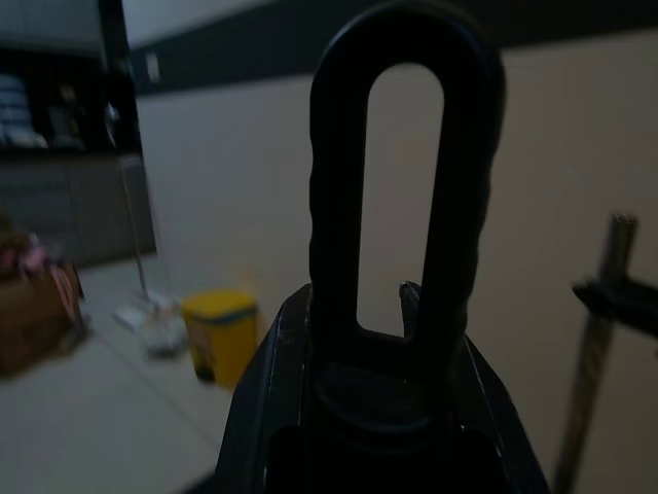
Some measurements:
Question: Where along the depth axis is pixel (364, 412), counting from the camera in centimeters?
Answer: 7.1 cm

Question: From the camera, how far is pixel (375, 411) in centimeters?
Answer: 7.1 cm

Question: Tell me the distance between pixel (364, 412) and pixel (375, 411). Measure in centimeters.
Answer: 0.2 cm

Question: I want to know how far pixel (464, 386) is from the camera. Measure in centimeters.
Answer: 7.1 cm

Question: In this picture, how far from the camera is pixel (375, 393) in centimeters?
Answer: 7.3 cm

Question: Is pixel (337, 392) nearer than 4 cm to the camera or not? (Y/N)
Answer: N

Question: Find the depth of pixel (453, 383). Measure in centimeters.
Answer: 7.2 cm

Question: Find the depth of pixel (278, 382). Measure in centimeters.
Answer: 6.9 cm

